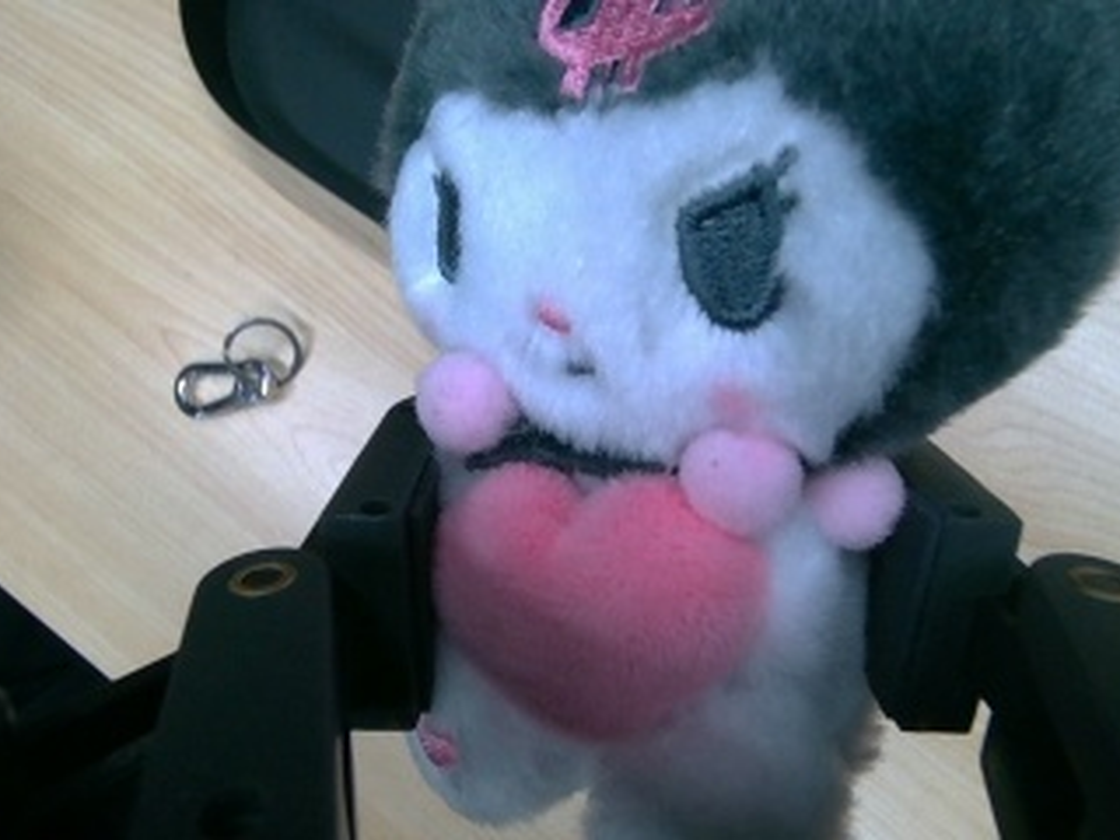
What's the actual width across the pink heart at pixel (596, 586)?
Roughly 3 cm.
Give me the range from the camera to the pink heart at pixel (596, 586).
Roughly 7 cm.
